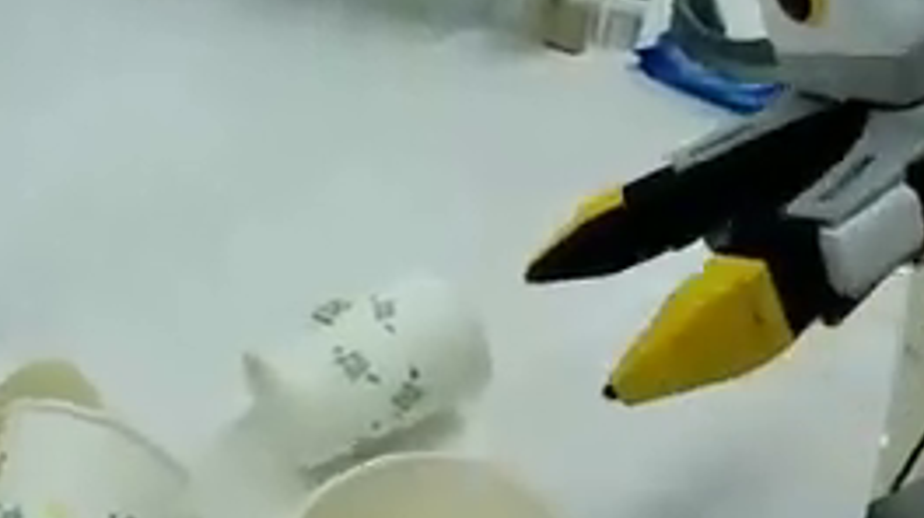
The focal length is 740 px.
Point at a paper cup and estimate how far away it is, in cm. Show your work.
Pixel: (393, 358)
Edges: (259, 413), (474, 319)
Apparent span = sqrt((474 - 259)^2 + (413 - 319)^2) = 235 px
Physical span ≈ 9.7 cm
Distance = focal length * physical span / apparent span = 740 * 9.7 / 235 = 30.5 cm
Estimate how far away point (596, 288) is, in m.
0.445
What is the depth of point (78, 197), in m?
0.418
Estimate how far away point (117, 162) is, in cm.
45.8
